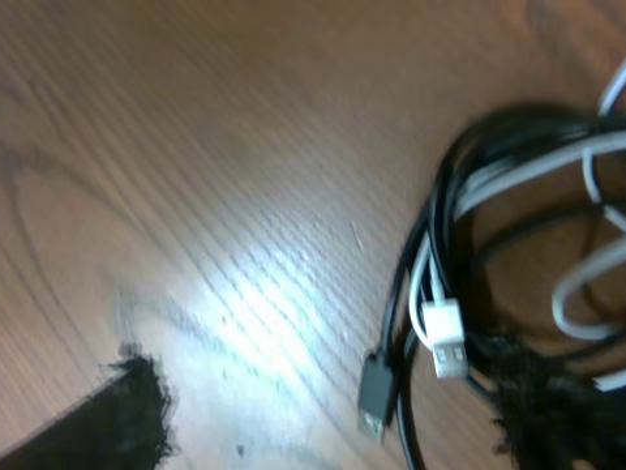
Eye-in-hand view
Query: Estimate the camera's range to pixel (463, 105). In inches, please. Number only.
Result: 6.6
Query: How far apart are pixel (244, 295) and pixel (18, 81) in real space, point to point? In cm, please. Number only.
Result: 18.1
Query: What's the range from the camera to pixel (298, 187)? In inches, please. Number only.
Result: 7.6
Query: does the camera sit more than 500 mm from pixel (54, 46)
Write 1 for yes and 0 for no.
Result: 0
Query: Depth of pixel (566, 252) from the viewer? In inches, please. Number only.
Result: 6.3
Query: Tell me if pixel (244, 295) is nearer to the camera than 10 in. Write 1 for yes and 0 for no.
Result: 1
